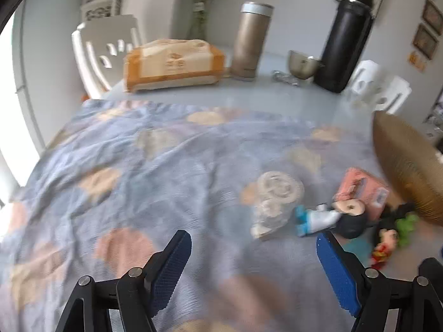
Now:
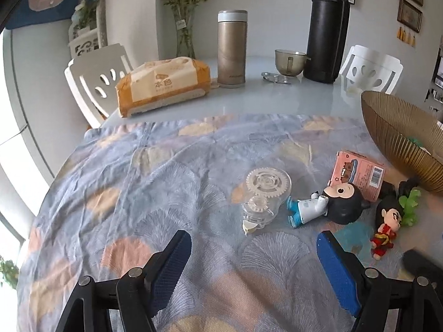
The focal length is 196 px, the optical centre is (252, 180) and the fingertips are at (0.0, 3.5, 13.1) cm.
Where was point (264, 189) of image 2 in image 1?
[277, 194]
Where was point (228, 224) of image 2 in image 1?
[236, 225]
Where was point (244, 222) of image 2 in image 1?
[256, 226]
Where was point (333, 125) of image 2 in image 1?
[339, 137]
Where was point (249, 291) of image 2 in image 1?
[256, 296]
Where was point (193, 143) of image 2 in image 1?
[202, 133]
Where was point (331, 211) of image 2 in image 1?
[340, 226]
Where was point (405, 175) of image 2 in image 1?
[402, 199]
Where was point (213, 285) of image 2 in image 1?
[219, 288]
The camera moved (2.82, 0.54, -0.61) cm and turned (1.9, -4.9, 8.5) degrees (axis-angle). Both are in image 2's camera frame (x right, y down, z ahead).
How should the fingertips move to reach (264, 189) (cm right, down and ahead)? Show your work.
Match in image 1: (277, 194)
Lens distortion: small
With the camera's turn undone = (277, 194) rotated by (-1.9, 4.9, -8.5) degrees = (297, 196)
Parallax in x = 297 - 264 = 33 px
Pixels from centre = 297 - 252 = 45 px
Depth = (focal length * move right - pixels from centre * move ahead) / parallax = (196 * 2.82 - 45 * (-0.61)) / 33 = (552.72 - (-27.45)) / 33 = 580.17 / 33 = 17.6 cm
Right of the camera = (x - centre x) * depth / focal length = (264 - 252) * 17.6 / 196 = 1.1 cm
Down from the camera = (y - centre y) * depth / focal length = (189 - 180) * 17.6 / 196 = 0.8 cm
From the fingertips = (right, down, depth) - fingertips = (1.1, 0.8, 17.6) - (0.0, 3.5, 13.1) = (1.1, -2.7, 4.5) cm
Between the fingers? no
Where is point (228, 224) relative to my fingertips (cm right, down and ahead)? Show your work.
Match in image 1: (236, 225)
Lens distortion: small
With the camera's turn undone = (236, 225) rotated by (-1.9, 4.9, -8.5) degrees = (260, 232)
Parallax in x = 260 - 228 = 32 px
Pixels from centre = 260 - 252 = 8 px
Depth = (focal length * move right - pixels from centre * move ahead) / parallax = (196 * 2.82 - 8 * (-0.61)) / 32 = (552.72 - (-4.88)) / 32 = 557.6 / 32 = 17.4 cm
Right of the camera = (x - centre x) * depth / focal length = (228 - 252) * 17.4 / 196 = -2.1 cm
Down from the camera = (y - centre y) * depth / focal length = (224 - 180) * 17.4 / 196 = 3.9 cm
From the fingertips = (right, down, depth) - fingertips = (-2.1, 3.9, 17.4) - (0.0, 3.5, 13.1) = (-2.1, 0.4, 4.3) cm
Between the fingers? no
